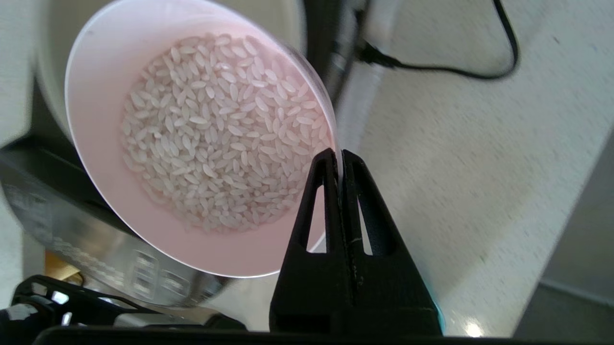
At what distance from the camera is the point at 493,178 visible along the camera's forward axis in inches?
14.35

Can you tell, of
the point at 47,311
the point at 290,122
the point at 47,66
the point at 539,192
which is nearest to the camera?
the point at 290,122

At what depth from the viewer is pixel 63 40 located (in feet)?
0.834

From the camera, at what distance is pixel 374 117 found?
0.385 meters

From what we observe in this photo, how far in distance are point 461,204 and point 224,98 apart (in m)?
0.329

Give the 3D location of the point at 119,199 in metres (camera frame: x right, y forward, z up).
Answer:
(-0.103, 0.168, -0.013)

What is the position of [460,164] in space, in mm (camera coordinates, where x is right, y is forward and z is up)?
(185, 371, 12)

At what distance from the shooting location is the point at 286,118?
0.158 metres

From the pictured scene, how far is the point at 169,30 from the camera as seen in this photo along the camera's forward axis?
14.9 cm

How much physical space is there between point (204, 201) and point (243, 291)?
34.4 cm

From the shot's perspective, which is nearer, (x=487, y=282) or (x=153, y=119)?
(x=153, y=119)

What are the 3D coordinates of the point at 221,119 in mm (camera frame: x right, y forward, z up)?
(-45, 165, 30)

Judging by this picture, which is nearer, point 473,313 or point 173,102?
point 173,102

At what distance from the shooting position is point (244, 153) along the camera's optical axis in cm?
16.7

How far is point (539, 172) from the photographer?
351 millimetres

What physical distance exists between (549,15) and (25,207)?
56.5 cm

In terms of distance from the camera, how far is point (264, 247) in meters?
0.172

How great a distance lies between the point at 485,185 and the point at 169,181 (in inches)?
13.80

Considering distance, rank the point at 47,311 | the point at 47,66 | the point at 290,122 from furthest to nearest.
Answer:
the point at 47,311, the point at 47,66, the point at 290,122

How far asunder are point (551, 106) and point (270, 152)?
34.4cm

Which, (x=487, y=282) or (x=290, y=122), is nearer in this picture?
(x=290, y=122)

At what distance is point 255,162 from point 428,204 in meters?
0.290

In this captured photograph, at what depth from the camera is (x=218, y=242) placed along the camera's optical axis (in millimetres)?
179
